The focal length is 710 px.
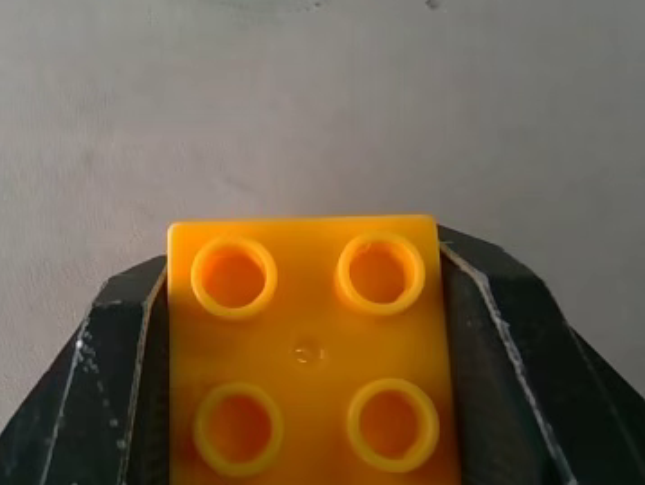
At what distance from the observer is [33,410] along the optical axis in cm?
6.5

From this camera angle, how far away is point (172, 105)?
0.421 feet

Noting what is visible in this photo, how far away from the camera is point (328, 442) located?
8.1 cm

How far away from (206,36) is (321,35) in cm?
2.2

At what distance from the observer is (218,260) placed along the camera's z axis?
8.6 centimetres

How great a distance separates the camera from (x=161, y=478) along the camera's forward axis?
74mm

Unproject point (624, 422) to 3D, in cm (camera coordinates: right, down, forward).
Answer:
(2.7, 1.6, 6.7)

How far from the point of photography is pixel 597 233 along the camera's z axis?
0.13m

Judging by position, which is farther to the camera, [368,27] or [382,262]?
[368,27]

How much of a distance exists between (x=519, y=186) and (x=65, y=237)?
0.262 feet

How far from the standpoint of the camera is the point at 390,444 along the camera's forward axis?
82 millimetres

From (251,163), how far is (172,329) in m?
0.05

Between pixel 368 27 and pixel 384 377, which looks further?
pixel 368 27

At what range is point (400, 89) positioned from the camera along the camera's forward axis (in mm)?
134

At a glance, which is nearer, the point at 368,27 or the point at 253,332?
the point at 253,332

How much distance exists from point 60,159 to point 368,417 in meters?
0.07

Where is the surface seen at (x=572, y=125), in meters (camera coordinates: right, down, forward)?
(0.045, -0.022, 0.136)

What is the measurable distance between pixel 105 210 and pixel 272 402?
0.06 meters

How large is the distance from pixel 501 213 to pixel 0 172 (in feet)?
0.29

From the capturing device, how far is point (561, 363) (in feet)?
0.23

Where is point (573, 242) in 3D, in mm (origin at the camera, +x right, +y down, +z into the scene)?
(42, 0, 127)
